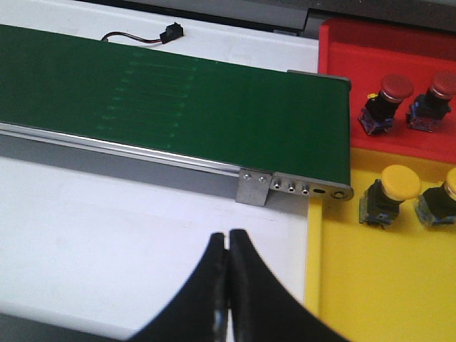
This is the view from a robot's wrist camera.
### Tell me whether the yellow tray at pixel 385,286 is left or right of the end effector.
right

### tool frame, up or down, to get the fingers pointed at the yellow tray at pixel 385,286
down

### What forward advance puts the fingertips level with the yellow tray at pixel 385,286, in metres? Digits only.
0.193

